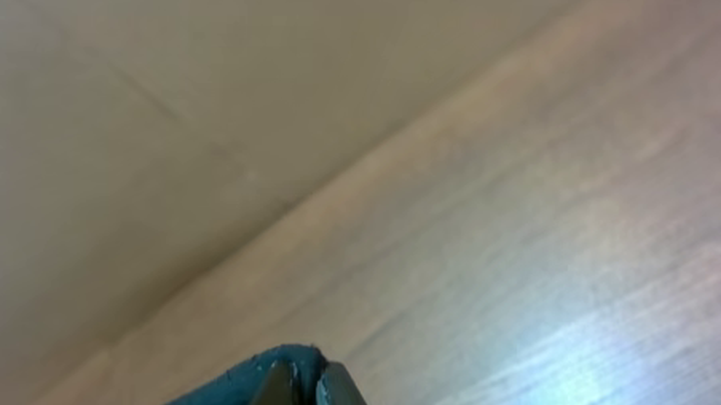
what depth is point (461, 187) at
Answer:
Approx. 70.9 cm.
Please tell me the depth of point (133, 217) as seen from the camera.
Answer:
Approx. 71.1 cm.
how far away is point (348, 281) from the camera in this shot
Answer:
Approx. 72.5 cm.
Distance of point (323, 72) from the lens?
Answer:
Approx. 67.3 cm.
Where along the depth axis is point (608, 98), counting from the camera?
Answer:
Approx. 66.9 cm.
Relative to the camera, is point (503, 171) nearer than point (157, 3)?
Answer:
No.
